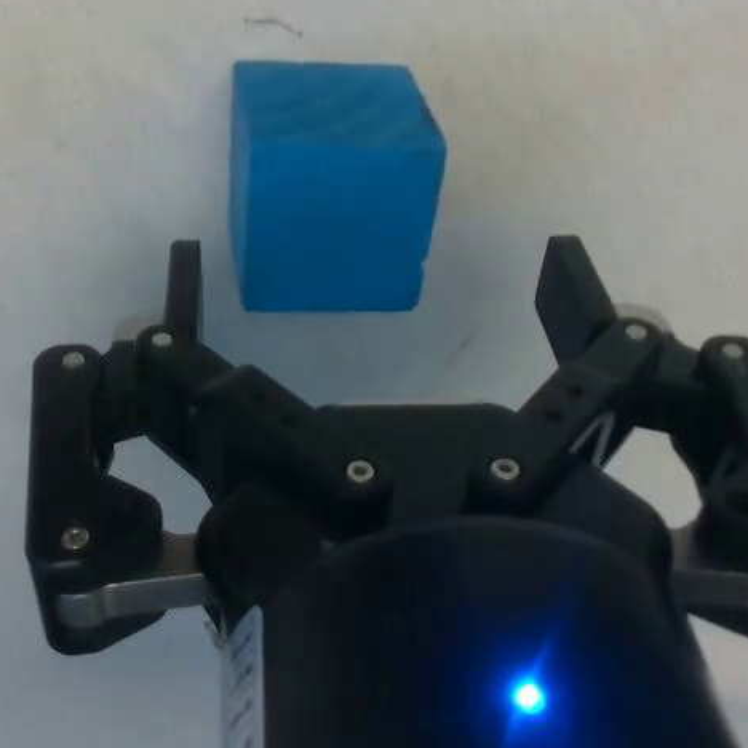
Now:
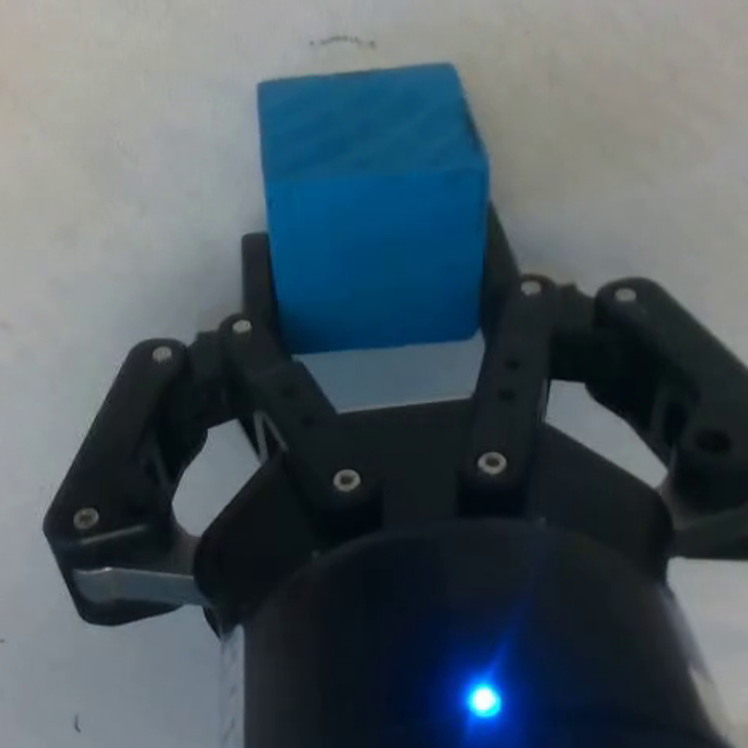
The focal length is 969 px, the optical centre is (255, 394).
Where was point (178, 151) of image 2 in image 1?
[105, 96]
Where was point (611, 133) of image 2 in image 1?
[487, 159]
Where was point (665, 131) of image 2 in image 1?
[530, 166]
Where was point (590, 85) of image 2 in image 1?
[478, 112]
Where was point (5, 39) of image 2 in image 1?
out of view
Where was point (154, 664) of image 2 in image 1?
out of view
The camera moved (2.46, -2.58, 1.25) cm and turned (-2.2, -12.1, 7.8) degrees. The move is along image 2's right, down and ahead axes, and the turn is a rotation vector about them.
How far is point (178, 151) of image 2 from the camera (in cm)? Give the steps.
Same point in image 1: (105, 96)
Lens distortion: small
Corrected for the turn = (105, 96) rotated by (2.2, 12.1, -7.8) degrees = (268, 69)
Parallax in x = 268 − 178 = 90 px
Pixels from centre = 268 − 255 = 13 px
Depth = (focal length × move right − pixels from centre × move ahead) / parallax = (969 × 2.46 − 13 × 1.25) / 90 = (2383.74 − 16.25) / 90 = 2367.49 / 90 = 26.3 cm
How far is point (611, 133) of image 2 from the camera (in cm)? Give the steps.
Same point in image 1: (487, 159)
Lens distortion: small
Corrected for the turn = (487, 159) rotated by (2.2, 12.1, -7.8) degrees = (681, 53)
Parallax in y = 53 − 133 = -80 px
Pixels from centre = 53 − 394 = -341 px
Depth = (focal length × move down − pixels from centre × move ahead) / parallax = (969 × (-2.58) − (-341) × 1.25) / (-80) = (-2500.02 − (-426.25)) / (-80) = -2073.77 / (-80) = 25.9 cm
